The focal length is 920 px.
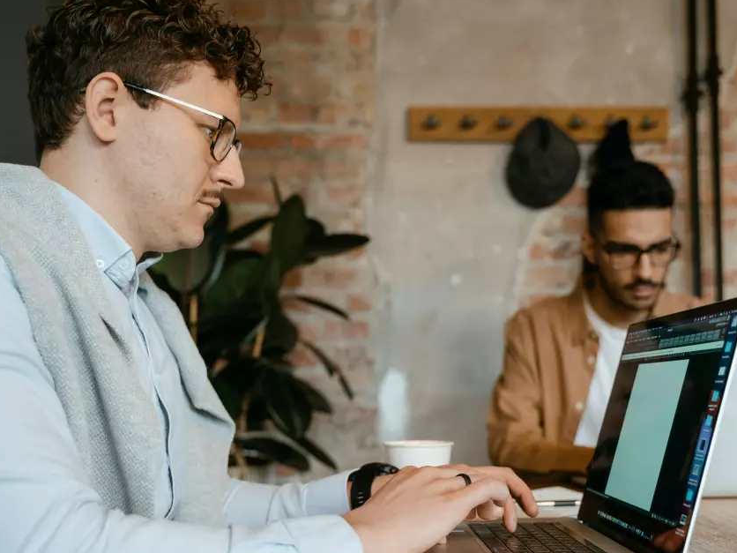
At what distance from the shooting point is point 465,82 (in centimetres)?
350

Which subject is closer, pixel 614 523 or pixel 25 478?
pixel 25 478

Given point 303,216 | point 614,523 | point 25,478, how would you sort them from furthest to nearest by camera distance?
point 303,216 → point 614,523 → point 25,478

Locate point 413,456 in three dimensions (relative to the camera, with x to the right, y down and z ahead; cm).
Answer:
(7, 29, 150)

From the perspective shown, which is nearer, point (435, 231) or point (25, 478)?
point (25, 478)

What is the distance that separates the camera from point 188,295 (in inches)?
112

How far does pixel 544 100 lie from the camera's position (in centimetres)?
350

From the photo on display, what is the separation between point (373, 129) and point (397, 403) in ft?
3.39

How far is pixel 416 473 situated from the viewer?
110 cm

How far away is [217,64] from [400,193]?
82.7 inches

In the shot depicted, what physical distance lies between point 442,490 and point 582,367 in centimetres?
191

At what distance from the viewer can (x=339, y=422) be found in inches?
135

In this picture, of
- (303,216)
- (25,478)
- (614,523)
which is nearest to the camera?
(25,478)

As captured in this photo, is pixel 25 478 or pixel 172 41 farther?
pixel 172 41

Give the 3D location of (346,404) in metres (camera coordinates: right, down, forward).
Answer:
(-0.08, 0.48, 3.43)

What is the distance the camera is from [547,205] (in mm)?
3454

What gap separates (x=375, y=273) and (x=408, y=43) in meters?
0.89

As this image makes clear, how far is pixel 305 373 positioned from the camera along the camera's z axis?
3396 mm

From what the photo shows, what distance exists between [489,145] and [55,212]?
8.19ft

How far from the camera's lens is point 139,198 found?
1.32m

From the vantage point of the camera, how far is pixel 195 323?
284 centimetres

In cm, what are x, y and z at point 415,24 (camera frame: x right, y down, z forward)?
(18, -96, 350)

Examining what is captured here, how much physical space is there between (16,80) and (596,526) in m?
1.42
